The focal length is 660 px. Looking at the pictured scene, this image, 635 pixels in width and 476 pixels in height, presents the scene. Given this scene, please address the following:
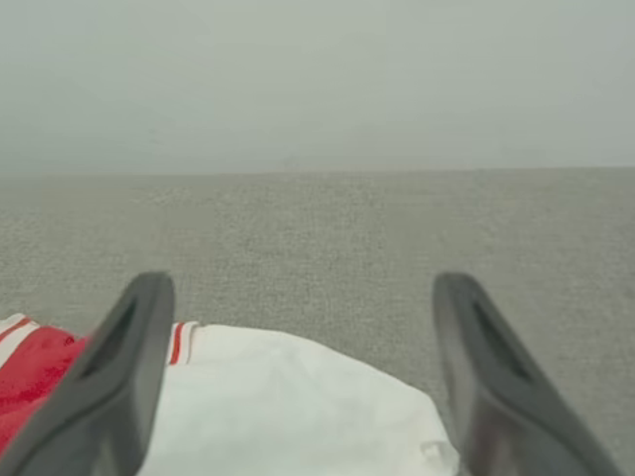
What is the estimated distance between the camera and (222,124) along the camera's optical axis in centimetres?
61.2

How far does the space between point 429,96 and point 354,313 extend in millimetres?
344

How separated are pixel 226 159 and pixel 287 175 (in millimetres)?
211

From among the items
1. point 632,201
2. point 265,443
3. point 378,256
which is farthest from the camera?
point 632,201

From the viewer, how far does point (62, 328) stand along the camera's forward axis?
29.5 centimetres

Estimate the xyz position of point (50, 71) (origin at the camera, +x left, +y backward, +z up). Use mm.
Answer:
(241, -588, 151)

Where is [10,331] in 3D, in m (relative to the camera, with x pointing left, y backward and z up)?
(0.134, -0.281, -0.041)

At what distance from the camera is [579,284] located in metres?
0.32

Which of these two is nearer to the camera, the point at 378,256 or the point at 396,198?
the point at 378,256

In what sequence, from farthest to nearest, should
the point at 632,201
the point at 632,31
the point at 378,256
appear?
the point at 632,31, the point at 632,201, the point at 378,256

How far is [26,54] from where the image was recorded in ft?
1.90

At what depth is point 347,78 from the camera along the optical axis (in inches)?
23.06

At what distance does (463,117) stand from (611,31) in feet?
0.45

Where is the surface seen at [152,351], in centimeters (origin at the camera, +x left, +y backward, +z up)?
(2.3, -9.1, -1.6)

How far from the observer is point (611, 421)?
251 mm

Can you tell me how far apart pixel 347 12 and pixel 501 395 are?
0.52 metres

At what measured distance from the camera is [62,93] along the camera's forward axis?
599mm

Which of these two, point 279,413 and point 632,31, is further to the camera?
point 632,31

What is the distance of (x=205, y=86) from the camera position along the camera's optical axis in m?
0.59

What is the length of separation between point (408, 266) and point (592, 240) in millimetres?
103

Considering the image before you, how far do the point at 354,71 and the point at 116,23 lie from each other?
210 millimetres

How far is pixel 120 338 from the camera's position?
9.1cm

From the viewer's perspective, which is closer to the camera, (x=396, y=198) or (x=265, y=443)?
(x=265, y=443)
